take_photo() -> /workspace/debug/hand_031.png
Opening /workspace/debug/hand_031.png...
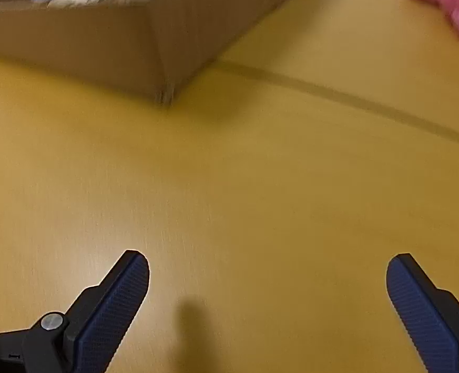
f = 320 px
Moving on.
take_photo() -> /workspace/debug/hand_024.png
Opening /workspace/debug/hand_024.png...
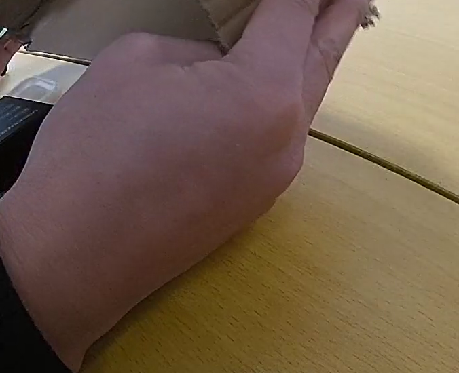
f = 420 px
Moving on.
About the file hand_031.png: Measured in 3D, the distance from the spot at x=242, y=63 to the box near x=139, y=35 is 9.3 centimetres.
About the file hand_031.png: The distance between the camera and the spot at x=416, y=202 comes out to 15.8 centimetres.
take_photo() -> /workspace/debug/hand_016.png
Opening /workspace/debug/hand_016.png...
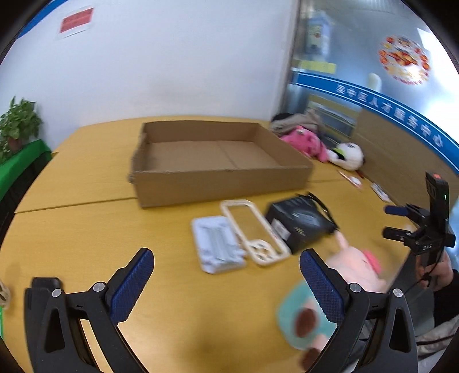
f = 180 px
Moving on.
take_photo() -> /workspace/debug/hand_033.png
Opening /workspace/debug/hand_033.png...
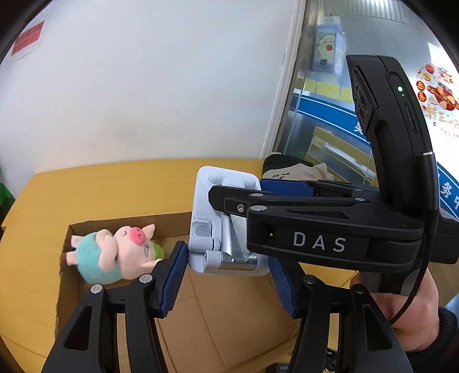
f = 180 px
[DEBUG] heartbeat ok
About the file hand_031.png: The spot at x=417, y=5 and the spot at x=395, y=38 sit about 12.2 centimetres from each other.
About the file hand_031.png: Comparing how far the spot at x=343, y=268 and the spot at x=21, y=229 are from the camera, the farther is the spot at x=21, y=229.
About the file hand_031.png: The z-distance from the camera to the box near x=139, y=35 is 17.7 centimetres.
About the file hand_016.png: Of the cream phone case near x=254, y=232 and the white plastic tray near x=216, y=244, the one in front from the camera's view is the white plastic tray.
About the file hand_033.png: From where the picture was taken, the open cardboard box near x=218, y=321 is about 27.4 centimetres away.
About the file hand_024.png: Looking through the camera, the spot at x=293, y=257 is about 16.3 centimetres away.
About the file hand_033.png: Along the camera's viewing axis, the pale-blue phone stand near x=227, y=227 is 12.7 centimetres out.
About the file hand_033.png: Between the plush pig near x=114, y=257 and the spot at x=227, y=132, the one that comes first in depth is the plush pig near x=114, y=257.
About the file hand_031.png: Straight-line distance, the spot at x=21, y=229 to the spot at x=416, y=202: 23.3 centimetres.
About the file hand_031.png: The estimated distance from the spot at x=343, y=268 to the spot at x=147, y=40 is 16.7 centimetres.
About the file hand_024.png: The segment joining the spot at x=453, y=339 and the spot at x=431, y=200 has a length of 7.7 centimetres.
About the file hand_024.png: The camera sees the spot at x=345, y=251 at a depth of 16.1 centimetres.
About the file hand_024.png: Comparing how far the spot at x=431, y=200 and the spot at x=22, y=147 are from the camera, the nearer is the spot at x=431, y=200.
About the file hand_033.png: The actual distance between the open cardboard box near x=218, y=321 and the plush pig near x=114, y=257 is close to 22.1 centimetres.
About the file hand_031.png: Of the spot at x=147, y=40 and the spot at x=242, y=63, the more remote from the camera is the spot at x=242, y=63.
